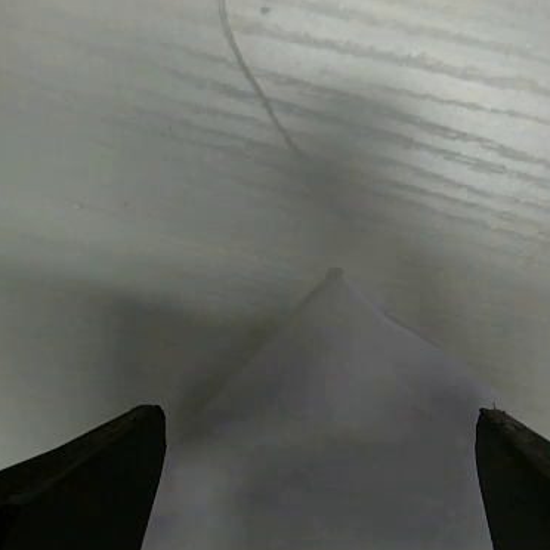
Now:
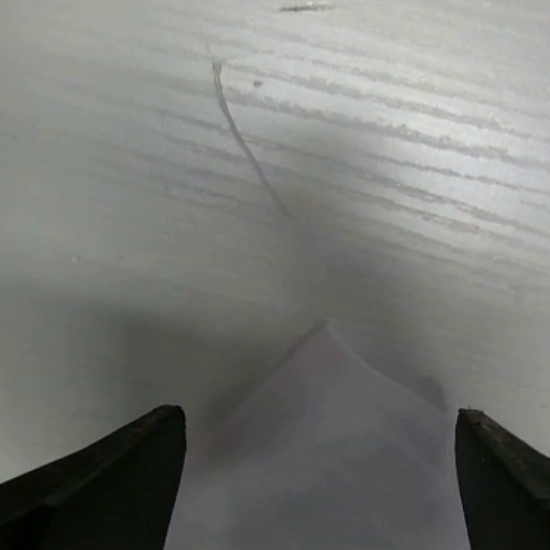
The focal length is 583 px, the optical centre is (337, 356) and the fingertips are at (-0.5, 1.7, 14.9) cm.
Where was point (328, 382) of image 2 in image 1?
[343, 337]
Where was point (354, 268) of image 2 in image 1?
[370, 212]
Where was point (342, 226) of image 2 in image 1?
[356, 168]
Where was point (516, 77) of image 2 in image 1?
out of view
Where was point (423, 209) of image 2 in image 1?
[445, 147]
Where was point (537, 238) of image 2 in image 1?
out of view
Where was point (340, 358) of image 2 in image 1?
[356, 309]
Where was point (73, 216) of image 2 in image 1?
[74, 162]
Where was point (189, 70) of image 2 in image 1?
[192, 0]
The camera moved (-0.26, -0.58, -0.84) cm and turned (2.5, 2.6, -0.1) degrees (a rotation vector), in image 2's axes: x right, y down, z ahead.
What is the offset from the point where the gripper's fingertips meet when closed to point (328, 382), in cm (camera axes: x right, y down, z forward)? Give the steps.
Match in image 1: (343, 337)
Lens distortion: small
With the camera's turn undone = (343, 337) rotated by (-2.5, -2.6, 0.1) degrees = (317, 362)
Disparity in y = 362 - 382 = -20 px
Pixels from centre = 362 - 356 = 6 px
Depth = (focal length * move down - pixels from centre * move ahead) / disparity = (583 * (-0.58) - 6 * (-0.84)) / (-20) = (-338.14 - (-5.04)) / (-20) = -333.1 / (-20) = 16.7 cm
Right of the camera = (x - centre x) * depth / focal length = (328 - 337) * 16.7 / 583 = -0.3 cm
Down from the camera = (y - centre y) * depth / focal length = (382 - 356) * 16.7 / 583 = 0.7 cm
From the fingertips = (right, down, depth) - fingertips = (-0.3, 0.7, 16.7) - (-0.5, 1.7, 14.9) = (0.2, -1.0, 1.8) cm
Between the fingers? no
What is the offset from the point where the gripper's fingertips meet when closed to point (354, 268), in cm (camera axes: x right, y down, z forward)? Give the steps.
Match in image 1: (370, 212)
Lens distortion: small
With the camera's turn undone = (370, 212) rotated by (-2.5, -2.6, 0.1) degrees = (344, 239)
Disparity in y = 239 - 268 = -29 px
Pixels from centre = 239 - 356 = -117 px
Depth = (focal length * move down - pixels from centre * move ahead) / disparity = (583 * (-0.58) - (-117) * (-0.84)) / (-29) = (-338.14 - 98.28) / (-29) = -436.42 / (-29) = 15.0 cm
Right of the camera = (x - centre x) * depth / focal length = (354 - 337) * 15.0 / 583 = 0.4 cm
Down from the camera = (y - centre y) * depth / focal length = (268 - 356) * 15.0 / 583 = -2.3 cm
From the fingertips = (right, down, depth) - fingertips = (0.4, -2.3, 15.0) - (-0.5, 1.7, 14.9) = (0.9, -4.0, 0.1) cm
Between the fingers? no
